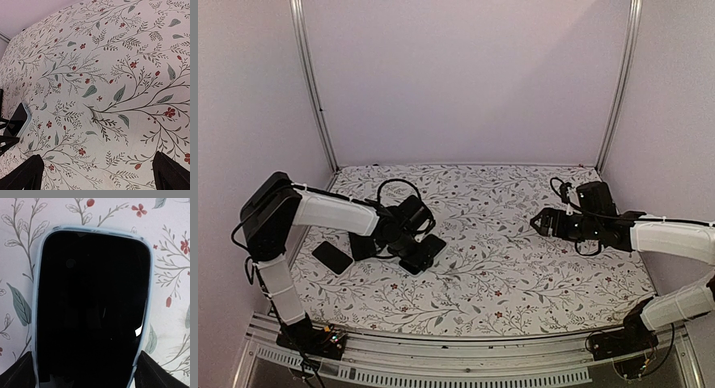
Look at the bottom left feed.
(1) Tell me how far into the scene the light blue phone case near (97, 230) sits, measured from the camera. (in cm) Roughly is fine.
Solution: 9
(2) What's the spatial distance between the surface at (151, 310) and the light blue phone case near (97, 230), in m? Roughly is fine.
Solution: 0.07
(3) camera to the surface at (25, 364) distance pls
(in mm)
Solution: 68
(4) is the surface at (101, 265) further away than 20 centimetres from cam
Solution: No
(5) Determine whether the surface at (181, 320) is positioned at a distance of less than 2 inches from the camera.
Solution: No
